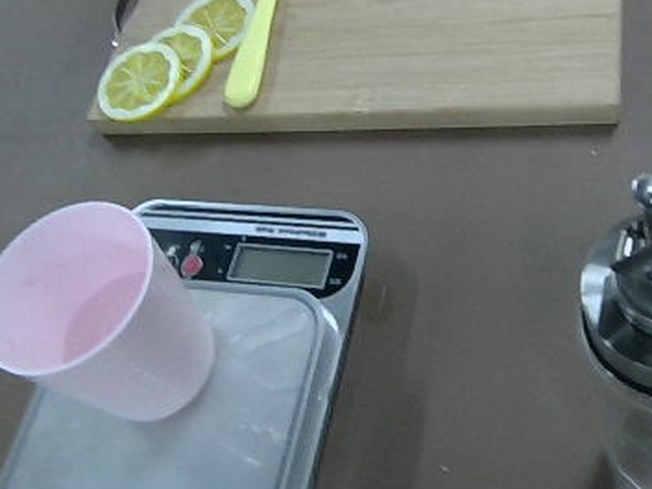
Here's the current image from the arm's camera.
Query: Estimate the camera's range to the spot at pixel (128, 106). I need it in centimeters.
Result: 53.8 cm.
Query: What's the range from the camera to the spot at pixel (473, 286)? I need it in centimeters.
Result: 42.8 cm.
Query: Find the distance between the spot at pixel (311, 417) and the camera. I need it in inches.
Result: 15.5 in.
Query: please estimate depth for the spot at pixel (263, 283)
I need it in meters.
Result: 0.444 m.
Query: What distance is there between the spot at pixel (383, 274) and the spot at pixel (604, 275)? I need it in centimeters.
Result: 22.1 cm.
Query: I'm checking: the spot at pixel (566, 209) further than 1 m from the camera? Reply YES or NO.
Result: NO.
